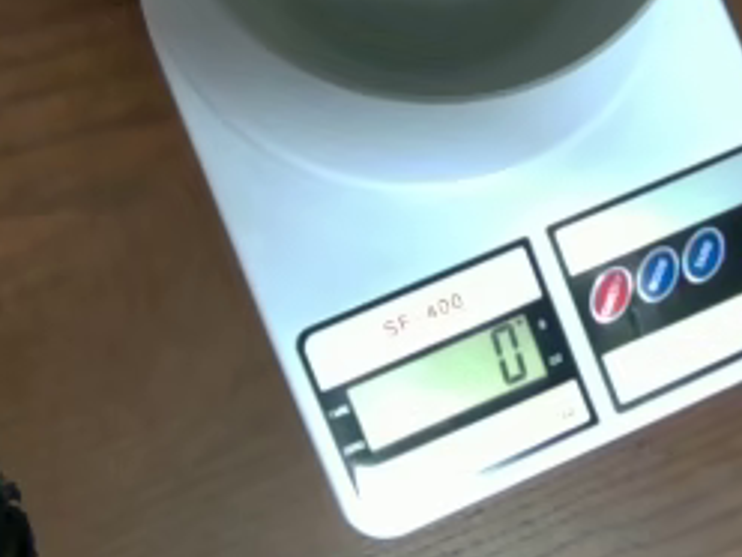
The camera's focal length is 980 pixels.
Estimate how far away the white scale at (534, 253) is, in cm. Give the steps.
Real size ~ 15.0 cm
Edges: (229, 226), (732, 25)
Apparent size = sqrt((732 - 229)**2 + (226 - 25)**2) = 542 px
Depth = focal length * real size / apparent size = 980 * 15.0 / 542 = 27.1 cm
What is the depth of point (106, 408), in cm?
26.9
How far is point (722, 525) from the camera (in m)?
0.284
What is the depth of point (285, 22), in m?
0.230
